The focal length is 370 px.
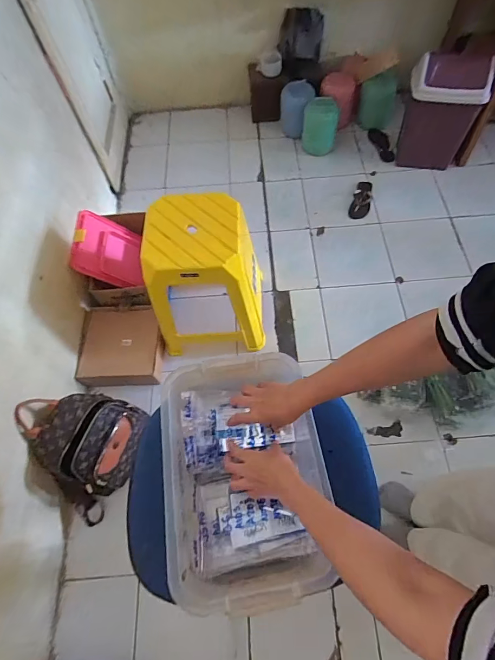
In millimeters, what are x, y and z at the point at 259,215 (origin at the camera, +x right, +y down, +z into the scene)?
(54, -485, 1557)

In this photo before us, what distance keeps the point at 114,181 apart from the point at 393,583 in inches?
65.55

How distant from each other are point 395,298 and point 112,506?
3.854 feet

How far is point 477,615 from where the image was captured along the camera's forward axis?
23.1 cm

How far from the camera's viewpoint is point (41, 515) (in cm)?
98.8

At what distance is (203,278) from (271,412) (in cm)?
53.9

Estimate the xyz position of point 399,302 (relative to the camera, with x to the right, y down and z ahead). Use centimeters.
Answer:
(56.8, -10.5, 134.7)

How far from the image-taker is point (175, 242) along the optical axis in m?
0.975

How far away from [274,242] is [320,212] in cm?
27.4

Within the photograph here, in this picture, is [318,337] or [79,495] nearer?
[79,495]

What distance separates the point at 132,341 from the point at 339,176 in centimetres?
117.8

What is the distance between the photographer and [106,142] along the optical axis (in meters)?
1.489

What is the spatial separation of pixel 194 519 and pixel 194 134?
169.0cm

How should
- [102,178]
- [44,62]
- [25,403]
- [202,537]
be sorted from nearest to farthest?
[202,537] < [25,403] < [44,62] < [102,178]

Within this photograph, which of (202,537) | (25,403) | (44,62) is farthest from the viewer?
(44,62)

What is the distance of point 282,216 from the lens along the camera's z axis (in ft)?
5.164

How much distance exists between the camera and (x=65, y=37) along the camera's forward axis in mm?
1304

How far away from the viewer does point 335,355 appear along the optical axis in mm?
1300

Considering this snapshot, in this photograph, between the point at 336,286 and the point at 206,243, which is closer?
the point at 206,243

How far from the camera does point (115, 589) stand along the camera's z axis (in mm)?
1031

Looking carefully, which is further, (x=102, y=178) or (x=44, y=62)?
(x=102, y=178)

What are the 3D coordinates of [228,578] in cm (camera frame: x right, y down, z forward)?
(-2.7, 36.4, 54.4)

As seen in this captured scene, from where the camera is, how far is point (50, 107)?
1132 millimetres
